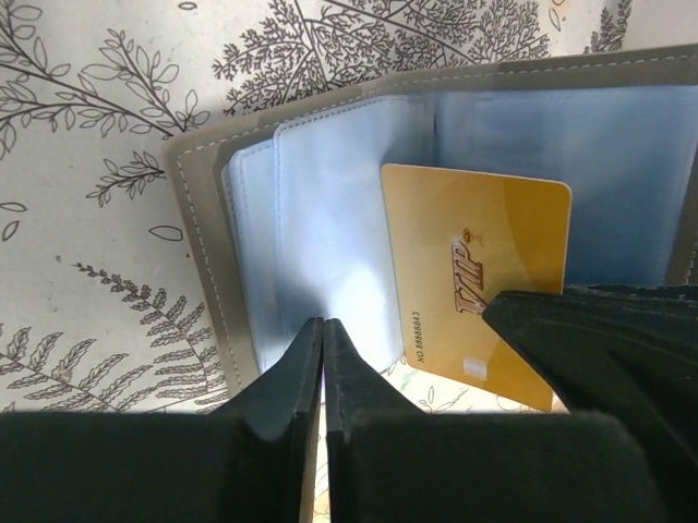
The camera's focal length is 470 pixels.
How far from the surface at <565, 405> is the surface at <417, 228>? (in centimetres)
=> 6.7
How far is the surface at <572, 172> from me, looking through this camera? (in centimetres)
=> 13.1
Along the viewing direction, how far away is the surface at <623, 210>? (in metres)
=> 0.128
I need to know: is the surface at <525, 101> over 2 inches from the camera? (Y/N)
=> Y
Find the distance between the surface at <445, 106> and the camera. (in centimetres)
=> 14.1
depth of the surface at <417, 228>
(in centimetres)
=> 14.5
